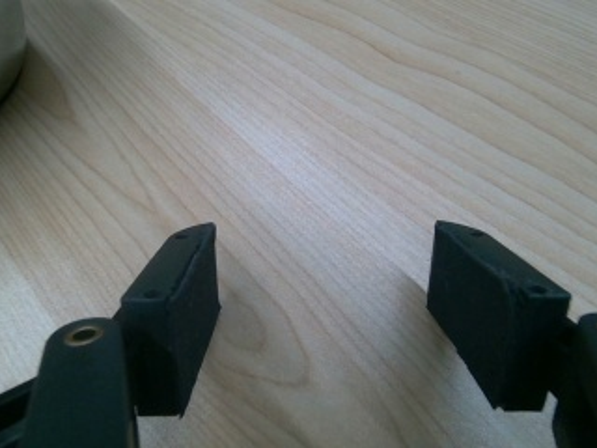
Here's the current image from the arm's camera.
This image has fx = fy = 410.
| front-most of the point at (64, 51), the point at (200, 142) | the point at (200, 142) |
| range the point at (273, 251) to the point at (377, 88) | 8.1 centimetres |
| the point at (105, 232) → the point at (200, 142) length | 4.5 centimetres |
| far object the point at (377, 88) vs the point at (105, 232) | the point at (377, 88) |
